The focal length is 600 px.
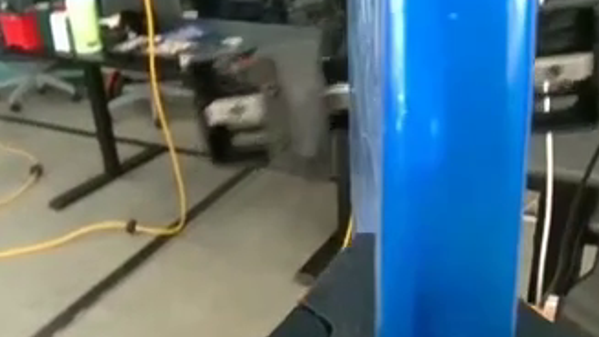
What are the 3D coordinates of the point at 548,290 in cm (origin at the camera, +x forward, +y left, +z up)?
(89.9, -38.7, -18.9)

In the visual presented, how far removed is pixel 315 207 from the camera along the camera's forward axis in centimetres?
293.3

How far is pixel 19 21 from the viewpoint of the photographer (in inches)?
103.04

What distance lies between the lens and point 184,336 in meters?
2.133

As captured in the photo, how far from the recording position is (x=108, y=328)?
2.186 m

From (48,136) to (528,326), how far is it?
13.808 feet

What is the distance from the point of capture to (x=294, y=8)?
3814 mm

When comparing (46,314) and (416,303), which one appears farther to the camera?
(46,314)

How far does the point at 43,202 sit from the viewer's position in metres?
3.103

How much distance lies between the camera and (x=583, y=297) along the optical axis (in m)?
0.627

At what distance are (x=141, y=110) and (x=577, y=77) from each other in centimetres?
422.9

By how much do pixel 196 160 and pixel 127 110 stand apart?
106.7 cm

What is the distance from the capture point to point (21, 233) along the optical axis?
9.262ft

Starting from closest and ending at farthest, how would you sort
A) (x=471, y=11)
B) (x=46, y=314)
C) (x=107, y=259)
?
1. (x=471, y=11)
2. (x=46, y=314)
3. (x=107, y=259)

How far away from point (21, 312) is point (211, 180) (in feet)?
3.981

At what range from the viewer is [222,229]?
277.9 centimetres

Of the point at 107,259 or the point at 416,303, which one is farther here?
the point at 107,259

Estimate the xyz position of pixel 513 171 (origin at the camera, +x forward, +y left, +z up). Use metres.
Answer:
(0.054, -0.020, 0.000)

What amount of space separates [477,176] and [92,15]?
8.934 ft

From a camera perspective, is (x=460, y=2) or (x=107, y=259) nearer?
(x=460, y=2)

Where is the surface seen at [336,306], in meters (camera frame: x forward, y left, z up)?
(0.075, -0.005, -0.017)

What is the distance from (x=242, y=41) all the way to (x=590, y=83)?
6.967ft

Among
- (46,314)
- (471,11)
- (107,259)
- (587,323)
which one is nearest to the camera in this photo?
(471,11)
